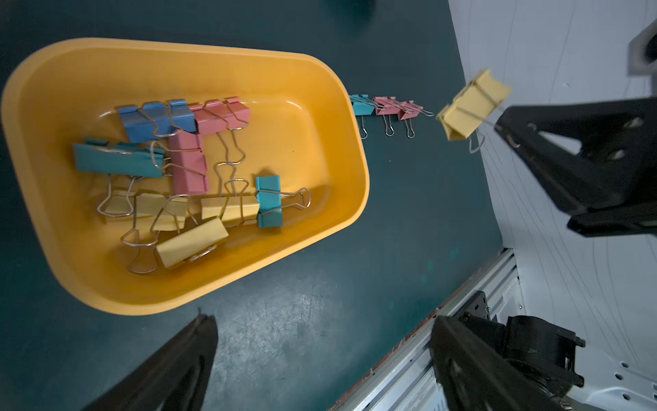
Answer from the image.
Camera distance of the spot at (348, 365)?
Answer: Roughly 28.6 centimeters.
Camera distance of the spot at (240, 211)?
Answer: Roughly 21.6 centimeters.
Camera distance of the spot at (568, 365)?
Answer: Roughly 31.1 centimeters.
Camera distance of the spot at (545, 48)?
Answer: Roughly 45.9 centimeters.
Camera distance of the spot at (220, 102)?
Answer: Roughly 22.7 centimeters.
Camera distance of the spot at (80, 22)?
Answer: Roughly 18.1 centimeters.
